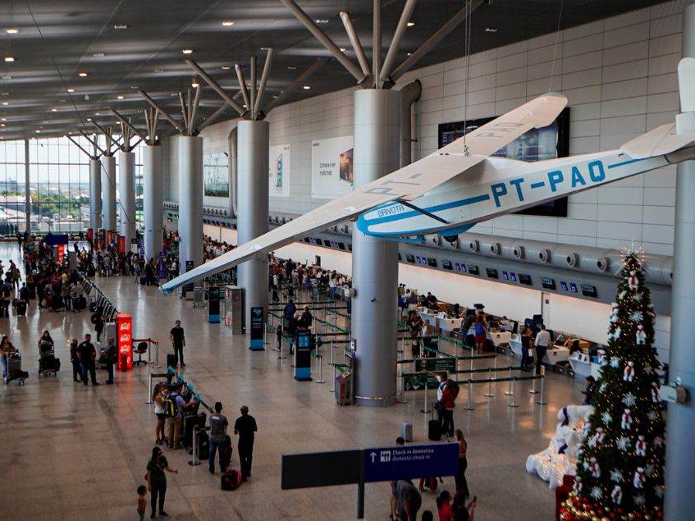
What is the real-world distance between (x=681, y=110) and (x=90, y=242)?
2329 inches

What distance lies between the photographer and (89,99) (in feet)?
118

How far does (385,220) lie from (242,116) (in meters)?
16.1

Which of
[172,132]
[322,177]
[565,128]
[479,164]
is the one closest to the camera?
[479,164]

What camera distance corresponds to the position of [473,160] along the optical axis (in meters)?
9.46

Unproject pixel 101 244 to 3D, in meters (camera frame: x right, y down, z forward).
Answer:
(-17.56, -1.11, 56.92)

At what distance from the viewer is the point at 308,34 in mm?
22318

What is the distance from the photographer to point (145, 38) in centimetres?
2103

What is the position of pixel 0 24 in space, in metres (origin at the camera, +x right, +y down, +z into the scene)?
(-7.42, -5.05, 16.96)

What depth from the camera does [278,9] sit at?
18.4m

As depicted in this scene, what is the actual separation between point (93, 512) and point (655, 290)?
13.3 meters

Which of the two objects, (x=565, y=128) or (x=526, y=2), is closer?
(x=526, y=2)

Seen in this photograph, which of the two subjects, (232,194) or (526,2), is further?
(232,194)

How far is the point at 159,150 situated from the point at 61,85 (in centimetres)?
1330

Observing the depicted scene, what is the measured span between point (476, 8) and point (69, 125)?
39.4m

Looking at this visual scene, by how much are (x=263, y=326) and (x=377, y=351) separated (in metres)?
6.60

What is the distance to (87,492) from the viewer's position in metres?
11.7

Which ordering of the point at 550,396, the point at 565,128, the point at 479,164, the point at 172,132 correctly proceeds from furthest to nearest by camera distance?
the point at 172,132 → the point at 565,128 → the point at 550,396 → the point at 479,164

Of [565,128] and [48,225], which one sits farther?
[48,225]

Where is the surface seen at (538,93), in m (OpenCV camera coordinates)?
(5.53, -4.83, 23.71)

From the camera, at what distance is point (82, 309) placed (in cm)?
3075

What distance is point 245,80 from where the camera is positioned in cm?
2883

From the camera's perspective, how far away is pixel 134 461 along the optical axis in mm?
13205
